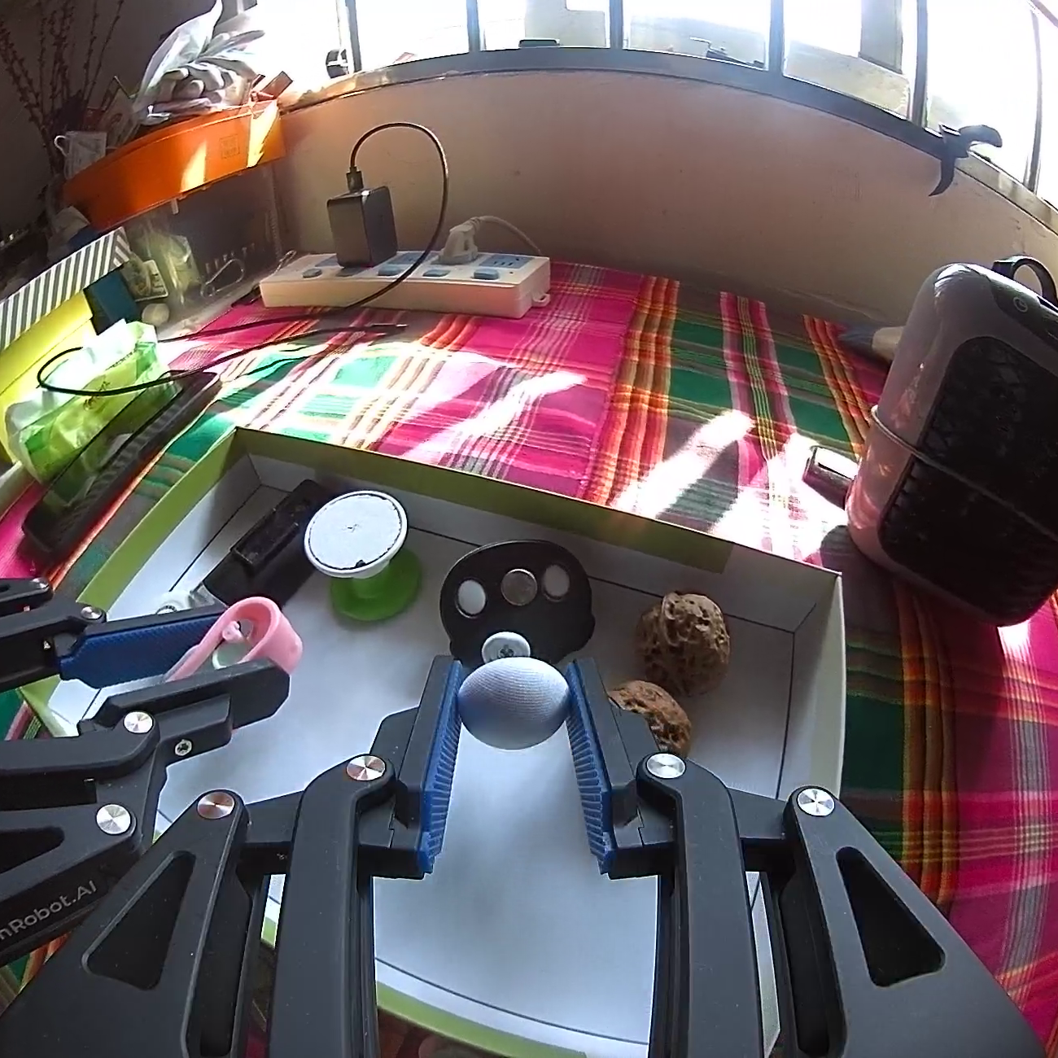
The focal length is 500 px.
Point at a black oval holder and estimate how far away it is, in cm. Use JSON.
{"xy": [554, 626], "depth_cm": 14.5}
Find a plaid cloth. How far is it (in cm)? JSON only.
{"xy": [658, 398], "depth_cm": 25.1}
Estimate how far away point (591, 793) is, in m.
0.08
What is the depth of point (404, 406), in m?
0.25
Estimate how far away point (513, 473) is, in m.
0.21
